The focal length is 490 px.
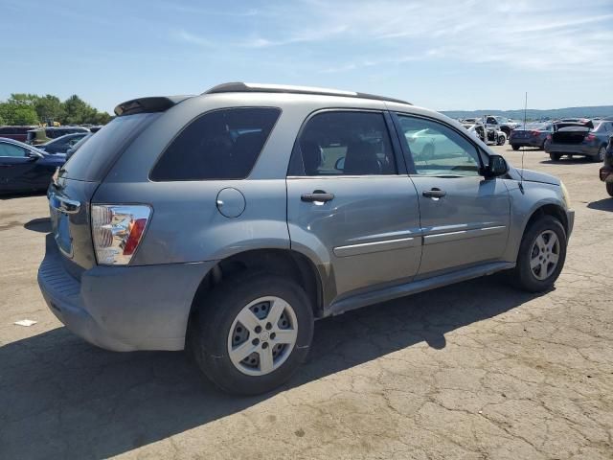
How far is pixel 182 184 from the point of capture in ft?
8.87

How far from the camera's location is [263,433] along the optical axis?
2654mm

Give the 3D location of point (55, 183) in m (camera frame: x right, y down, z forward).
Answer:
(-1.69, -0.31, 3.31)

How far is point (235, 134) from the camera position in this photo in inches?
116

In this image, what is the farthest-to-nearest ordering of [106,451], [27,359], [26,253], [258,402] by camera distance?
[26,253] > [27,359] > [258,402] > [106,451]

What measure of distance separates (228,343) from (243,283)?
1.17 ft

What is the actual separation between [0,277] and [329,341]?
3898 mm

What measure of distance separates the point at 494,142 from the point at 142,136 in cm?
3348

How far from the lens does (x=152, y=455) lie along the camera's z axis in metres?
2.48

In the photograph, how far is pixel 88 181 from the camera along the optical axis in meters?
2.75

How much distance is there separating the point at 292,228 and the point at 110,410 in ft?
4.95

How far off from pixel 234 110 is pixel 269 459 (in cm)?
195

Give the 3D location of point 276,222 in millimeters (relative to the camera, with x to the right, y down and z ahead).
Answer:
(-179, -43, 2912)

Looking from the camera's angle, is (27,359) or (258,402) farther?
(27,359)

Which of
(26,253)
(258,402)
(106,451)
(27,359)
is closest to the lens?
(106,451)

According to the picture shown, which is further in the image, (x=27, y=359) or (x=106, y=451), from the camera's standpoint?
(x=27, y=359)

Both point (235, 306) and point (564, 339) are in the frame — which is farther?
point (564, 339)

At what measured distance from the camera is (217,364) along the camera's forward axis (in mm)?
2814

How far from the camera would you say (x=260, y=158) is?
9.79 feet

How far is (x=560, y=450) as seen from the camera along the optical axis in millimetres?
2480

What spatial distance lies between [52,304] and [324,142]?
78.6 inches

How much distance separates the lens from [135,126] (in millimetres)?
2863

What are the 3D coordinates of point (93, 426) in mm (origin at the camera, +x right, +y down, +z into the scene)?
(-1177, 1087, 2717)
